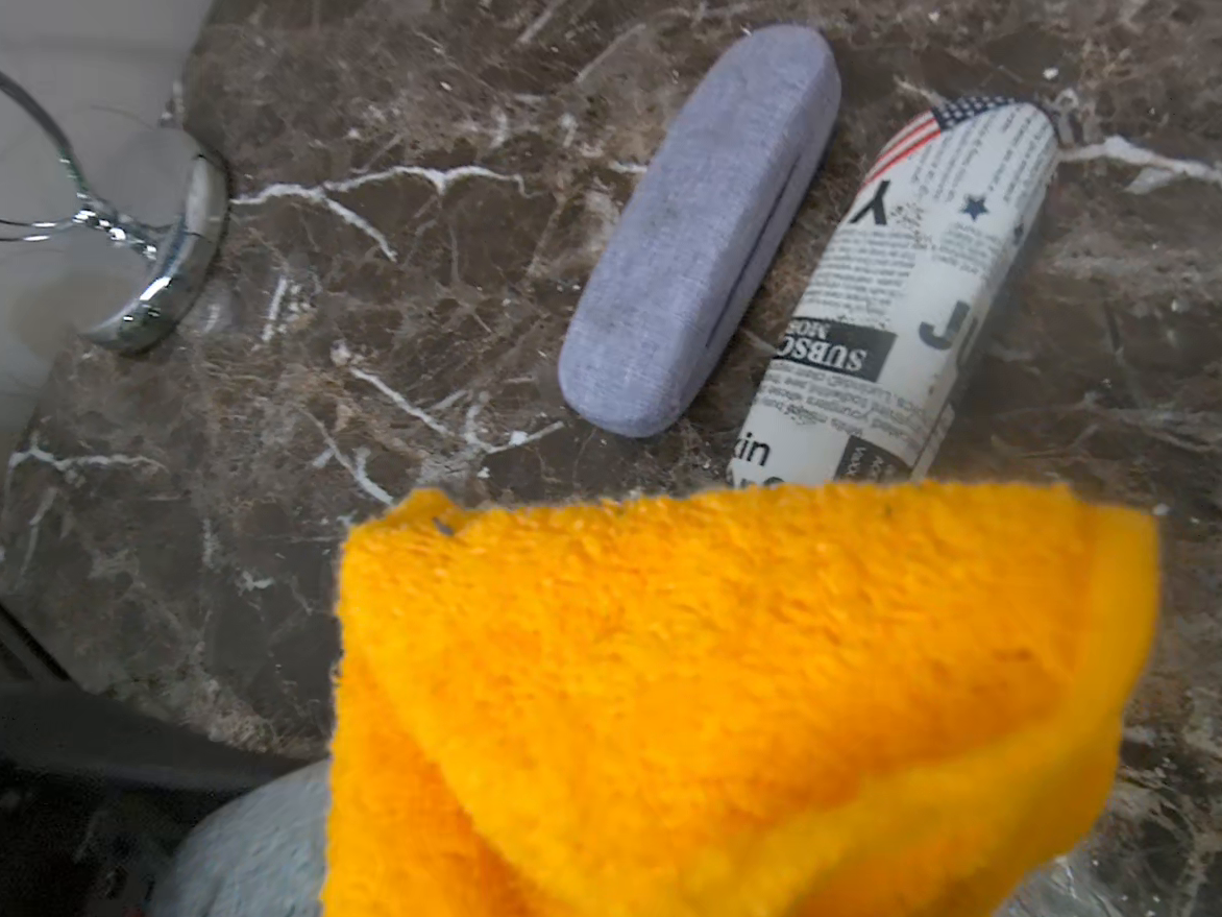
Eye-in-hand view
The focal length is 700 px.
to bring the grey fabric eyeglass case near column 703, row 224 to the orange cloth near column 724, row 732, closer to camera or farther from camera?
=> closer
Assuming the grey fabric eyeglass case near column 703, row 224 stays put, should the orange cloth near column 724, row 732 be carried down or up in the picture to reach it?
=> up
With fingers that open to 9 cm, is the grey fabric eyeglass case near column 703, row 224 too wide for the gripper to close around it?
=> no
